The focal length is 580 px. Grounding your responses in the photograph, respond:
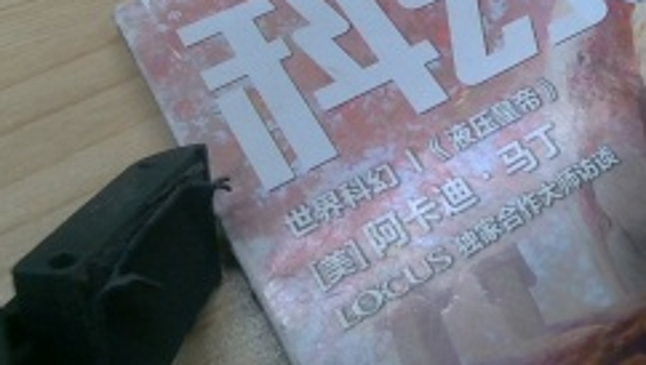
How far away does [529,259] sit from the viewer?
0.325ft

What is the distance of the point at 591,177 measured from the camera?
4.11 inches

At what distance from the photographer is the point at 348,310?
97mm

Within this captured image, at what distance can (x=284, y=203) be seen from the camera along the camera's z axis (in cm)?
10.4

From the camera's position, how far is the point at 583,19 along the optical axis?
118 mm

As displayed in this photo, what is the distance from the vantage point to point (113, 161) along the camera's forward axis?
116 mm

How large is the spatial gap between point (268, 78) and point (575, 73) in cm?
6.2

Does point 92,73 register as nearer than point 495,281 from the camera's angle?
No

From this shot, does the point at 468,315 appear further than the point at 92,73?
No

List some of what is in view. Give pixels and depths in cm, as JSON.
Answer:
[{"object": "magazine", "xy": [564, 115], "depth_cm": 11.0}]

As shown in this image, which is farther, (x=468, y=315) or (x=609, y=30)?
(x=609, y=30)

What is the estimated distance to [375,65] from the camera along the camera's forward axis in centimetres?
11.5

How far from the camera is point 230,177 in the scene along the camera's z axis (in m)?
0.106

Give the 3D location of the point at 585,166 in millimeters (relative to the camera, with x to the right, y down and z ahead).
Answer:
(50, -3, 105)

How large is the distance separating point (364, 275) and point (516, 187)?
1.28 inches

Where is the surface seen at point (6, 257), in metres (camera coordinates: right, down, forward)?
(-0.055, 0.013, 0.109)

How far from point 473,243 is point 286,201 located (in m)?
0.034

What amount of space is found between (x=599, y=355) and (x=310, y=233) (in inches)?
2.05
